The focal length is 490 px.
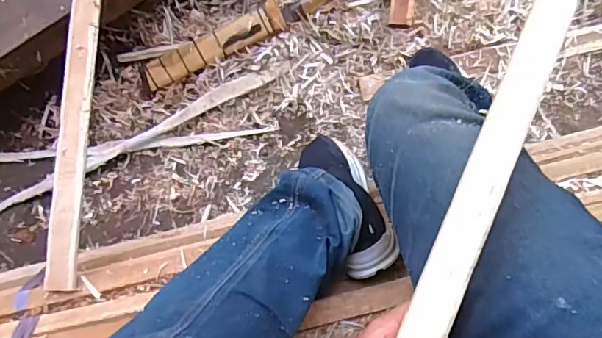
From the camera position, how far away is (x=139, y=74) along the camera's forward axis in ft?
3.454

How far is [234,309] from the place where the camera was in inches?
19.78

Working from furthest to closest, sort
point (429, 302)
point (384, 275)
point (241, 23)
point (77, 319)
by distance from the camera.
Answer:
point (241, 23) > point (77, 319) > point (384, 275) > point (429, 302)

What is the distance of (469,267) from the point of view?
1.136 ft

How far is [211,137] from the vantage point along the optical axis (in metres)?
1.041

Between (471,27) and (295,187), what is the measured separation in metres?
0.615

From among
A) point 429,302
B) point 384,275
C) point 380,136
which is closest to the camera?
point 429,302

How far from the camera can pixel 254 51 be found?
1023mm

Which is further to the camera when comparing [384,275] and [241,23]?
[241,23]

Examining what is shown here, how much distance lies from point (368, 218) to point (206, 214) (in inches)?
17.19

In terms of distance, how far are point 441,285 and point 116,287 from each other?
550 millimetres

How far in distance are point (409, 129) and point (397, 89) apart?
5.5 cm

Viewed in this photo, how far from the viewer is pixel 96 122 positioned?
108.4cm

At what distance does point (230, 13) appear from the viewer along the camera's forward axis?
102.7cm

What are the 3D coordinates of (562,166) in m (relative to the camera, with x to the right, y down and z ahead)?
(0.402, -0.004, 0.724)

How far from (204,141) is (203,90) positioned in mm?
111

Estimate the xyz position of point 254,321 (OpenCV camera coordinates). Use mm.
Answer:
(-48, 160, 508)

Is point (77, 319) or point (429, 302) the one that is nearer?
point (429, 302)

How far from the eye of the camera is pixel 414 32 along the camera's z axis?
39.02 inches

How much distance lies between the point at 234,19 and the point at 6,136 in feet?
1.861

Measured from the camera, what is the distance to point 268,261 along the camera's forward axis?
55.0cm

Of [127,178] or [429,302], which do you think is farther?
[127,178]

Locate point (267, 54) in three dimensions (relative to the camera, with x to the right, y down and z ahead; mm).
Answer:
(-68, -238, 1024)
